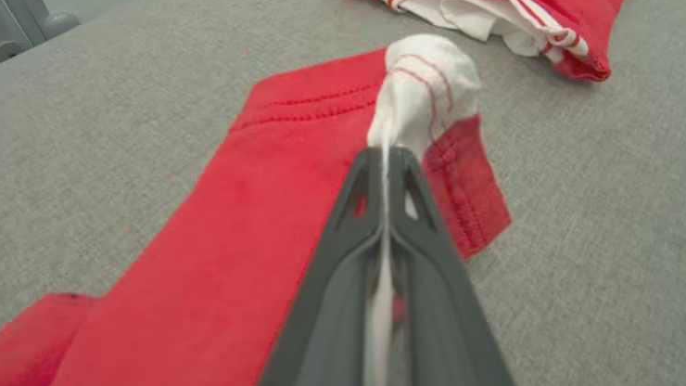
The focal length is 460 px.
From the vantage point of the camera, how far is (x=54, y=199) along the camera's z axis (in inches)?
8.31

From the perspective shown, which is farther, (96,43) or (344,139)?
(96,43)

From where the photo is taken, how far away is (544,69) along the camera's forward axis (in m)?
0.253

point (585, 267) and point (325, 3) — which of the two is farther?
point (325, 3)

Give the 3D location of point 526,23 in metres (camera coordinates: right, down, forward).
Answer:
(0.103, -0.095, 0.239)

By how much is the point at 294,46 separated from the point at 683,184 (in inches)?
8.79

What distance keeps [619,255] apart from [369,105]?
0.145 m

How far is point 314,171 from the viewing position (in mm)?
106

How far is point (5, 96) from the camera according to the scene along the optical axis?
0.887ft

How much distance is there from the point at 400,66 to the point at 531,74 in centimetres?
18.4

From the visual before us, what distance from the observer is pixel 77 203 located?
20.9 cm

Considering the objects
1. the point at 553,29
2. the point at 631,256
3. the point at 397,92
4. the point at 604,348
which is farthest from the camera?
the point at 553,29

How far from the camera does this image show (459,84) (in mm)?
105

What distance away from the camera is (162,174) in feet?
0.706

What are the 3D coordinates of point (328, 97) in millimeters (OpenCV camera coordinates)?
(-3, -23, 109)

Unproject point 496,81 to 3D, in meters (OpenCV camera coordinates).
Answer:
(0.087, -0.063, 0.246)

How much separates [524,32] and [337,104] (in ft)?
0.630

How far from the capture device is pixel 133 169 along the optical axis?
219mm

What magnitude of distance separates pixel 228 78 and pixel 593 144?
0.201 metres

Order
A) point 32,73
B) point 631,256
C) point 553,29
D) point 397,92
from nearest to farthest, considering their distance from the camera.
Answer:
point 397,92 < point 631,256 < point 553,29 < point 32,73

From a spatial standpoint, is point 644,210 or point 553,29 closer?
point 644,210

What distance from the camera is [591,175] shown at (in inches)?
8.24

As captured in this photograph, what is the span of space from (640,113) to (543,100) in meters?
0.053
